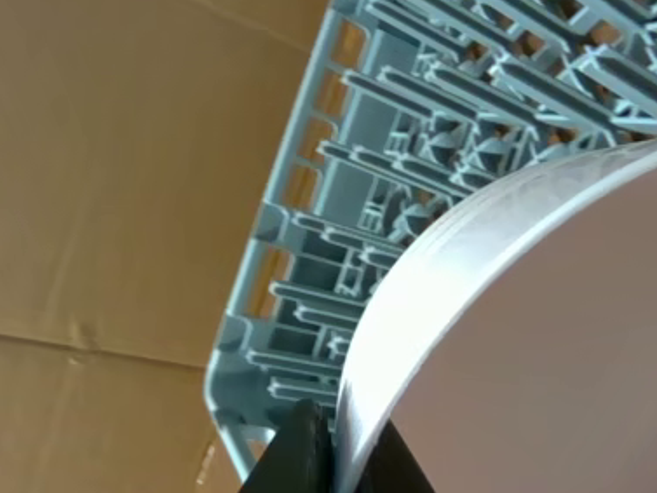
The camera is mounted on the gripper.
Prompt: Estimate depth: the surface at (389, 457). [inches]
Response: 2.9

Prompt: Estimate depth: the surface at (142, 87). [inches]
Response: 22.1

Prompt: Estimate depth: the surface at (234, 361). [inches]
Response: 18.3

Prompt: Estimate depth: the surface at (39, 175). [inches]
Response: 21.4

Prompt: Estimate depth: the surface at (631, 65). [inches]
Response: 8.4

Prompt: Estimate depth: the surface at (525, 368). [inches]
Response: 5.3

